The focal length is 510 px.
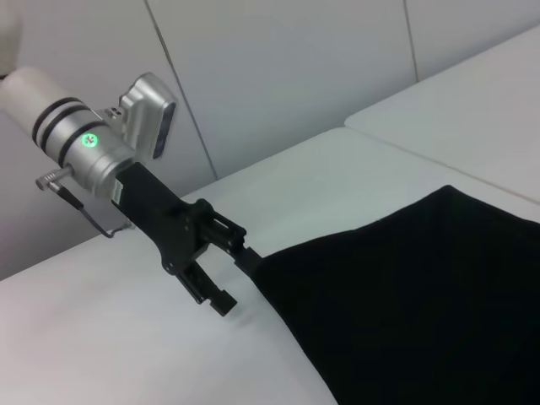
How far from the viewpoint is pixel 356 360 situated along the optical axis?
40.2cm

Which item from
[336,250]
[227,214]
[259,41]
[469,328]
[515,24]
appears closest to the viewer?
[469,328]

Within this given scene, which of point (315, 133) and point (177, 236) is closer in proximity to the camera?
point (177, 236)

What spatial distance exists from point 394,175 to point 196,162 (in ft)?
1.158

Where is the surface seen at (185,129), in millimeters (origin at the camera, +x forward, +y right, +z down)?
(822, -144, -120)

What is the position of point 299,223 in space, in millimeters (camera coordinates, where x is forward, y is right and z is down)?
(614, 29, 23)

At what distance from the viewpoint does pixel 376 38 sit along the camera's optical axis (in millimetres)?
864

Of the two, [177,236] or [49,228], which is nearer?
[177,236]

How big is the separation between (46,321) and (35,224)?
0.817 feet

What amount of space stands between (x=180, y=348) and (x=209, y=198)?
12.05 inches

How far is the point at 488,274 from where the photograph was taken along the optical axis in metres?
0.440

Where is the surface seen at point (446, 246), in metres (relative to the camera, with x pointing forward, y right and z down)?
(0.488, 0.163, 0.041)

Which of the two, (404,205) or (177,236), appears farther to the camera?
(404,205)

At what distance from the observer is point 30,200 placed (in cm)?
77.8

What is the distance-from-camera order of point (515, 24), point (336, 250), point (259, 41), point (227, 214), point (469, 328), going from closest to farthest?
point (469, 328) → point (336, 250) → point (227, 214) → point (259, 41) → point (515, 24)

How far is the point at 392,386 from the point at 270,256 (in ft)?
0.724

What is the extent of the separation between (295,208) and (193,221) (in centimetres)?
24.6

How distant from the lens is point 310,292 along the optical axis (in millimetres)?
489

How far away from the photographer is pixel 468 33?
36.15 inches

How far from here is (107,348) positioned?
518 mm

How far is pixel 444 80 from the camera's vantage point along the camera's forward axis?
85.9 centimetres

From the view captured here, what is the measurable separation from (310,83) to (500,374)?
1.982 feet

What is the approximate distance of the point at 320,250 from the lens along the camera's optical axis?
0.543 m
